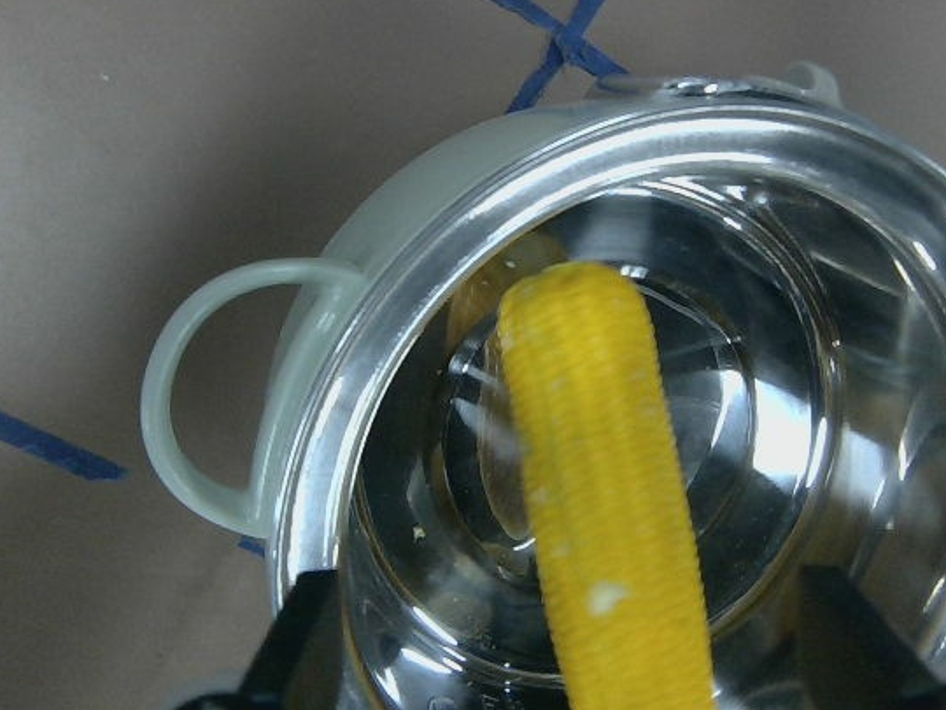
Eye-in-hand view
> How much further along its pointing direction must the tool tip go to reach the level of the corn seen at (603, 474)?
Around 2.6 inches to go.
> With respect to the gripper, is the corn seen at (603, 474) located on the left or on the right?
Hmm, right.
